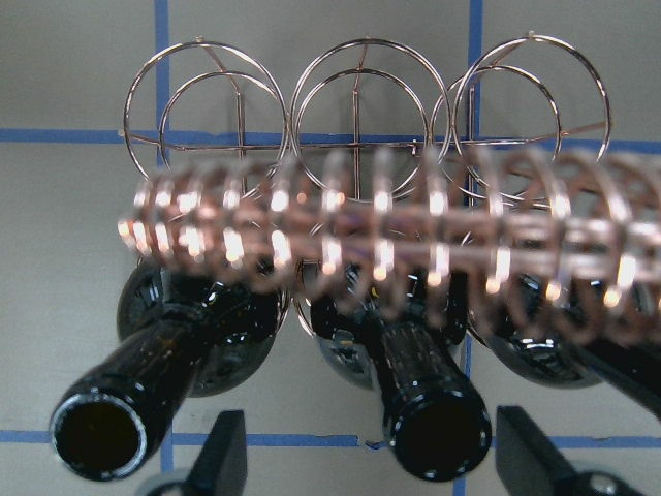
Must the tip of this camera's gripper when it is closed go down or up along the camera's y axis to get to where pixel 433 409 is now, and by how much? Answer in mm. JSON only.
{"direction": "up", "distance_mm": 18}

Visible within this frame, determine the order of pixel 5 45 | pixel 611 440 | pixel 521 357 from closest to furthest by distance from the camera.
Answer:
pixel 521 357, pixel 5 45, pixel 611 440

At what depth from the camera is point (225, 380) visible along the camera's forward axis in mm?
209

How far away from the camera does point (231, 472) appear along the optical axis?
0.128 m

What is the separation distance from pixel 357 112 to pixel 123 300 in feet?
0.736

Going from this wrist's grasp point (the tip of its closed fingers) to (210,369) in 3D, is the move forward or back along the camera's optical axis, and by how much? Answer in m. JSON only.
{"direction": "forward", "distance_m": 0.039}

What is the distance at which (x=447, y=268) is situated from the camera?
0.507 feet

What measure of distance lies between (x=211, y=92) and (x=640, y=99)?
0.328 m

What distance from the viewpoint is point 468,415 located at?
122 millimetres

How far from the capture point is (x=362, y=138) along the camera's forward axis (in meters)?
0.364

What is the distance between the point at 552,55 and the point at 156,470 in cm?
45.1

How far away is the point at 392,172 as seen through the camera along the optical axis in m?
0.367

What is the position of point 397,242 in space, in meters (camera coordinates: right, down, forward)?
(0.019, -0.001, 0.154)

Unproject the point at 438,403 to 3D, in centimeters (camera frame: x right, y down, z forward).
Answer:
(2.6, 4.0, 12.1)

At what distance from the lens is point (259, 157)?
0.364m

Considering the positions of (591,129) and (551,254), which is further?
(591,129)

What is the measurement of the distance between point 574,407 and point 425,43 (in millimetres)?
311

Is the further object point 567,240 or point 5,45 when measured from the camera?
point 5,45

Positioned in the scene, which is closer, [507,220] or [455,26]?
[507,220]

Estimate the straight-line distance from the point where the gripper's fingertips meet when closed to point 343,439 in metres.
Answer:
0.245

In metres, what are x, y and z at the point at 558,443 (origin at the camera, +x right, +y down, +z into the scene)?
(0.181, 0.162, 0.388)

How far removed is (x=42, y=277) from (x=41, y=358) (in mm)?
65

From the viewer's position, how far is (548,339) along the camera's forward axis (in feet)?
0.680

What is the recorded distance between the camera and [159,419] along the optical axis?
0.125 m

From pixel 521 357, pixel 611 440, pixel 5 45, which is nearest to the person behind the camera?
pixel 521 357

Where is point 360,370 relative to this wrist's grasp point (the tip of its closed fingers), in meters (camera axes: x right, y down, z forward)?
(0.000, -0.004, 0.052)

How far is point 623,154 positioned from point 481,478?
0.925ft
